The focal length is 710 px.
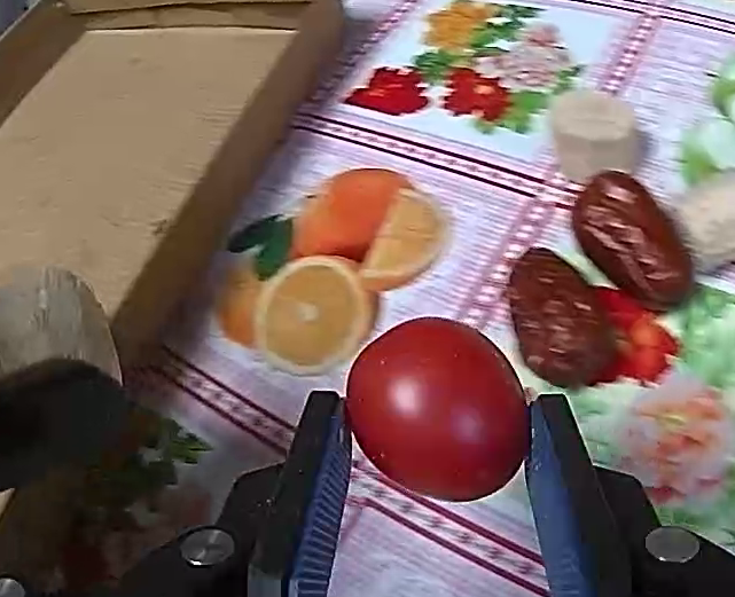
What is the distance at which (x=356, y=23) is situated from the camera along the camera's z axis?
34.2 cm

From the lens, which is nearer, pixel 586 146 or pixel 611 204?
pixel 611 204

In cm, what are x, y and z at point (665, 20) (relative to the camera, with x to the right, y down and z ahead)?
(13.5, -12.5, 28.2)

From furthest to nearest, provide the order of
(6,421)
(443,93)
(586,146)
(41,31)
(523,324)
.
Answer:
(41,31) > (443,93) > (586,146) > (523,324) > (6,421)

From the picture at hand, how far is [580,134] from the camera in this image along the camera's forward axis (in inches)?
8.92

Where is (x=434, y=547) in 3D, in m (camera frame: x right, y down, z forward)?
(0.017, 0.069, 0.186)

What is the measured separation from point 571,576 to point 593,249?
0.141m

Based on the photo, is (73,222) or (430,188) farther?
(73,222)

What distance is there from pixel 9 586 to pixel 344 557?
128 mm

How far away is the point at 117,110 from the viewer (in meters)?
0.339

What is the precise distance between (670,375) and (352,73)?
0.661 feet

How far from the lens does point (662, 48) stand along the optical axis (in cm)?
27.2

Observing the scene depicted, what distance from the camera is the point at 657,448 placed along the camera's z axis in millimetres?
183

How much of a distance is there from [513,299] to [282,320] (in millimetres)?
81

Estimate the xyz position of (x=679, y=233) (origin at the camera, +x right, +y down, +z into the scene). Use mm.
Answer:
(93, -19, 197)

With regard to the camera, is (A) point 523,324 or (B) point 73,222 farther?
(B) point 73,222

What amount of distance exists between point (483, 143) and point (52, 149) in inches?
8.66

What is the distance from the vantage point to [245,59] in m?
0.339

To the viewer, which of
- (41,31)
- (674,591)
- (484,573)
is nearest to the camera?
(674,591)

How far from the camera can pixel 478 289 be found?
0.756ft

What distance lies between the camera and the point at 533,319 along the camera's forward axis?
195mm

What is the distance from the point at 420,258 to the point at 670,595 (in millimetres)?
180

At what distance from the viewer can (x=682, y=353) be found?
19.7cm
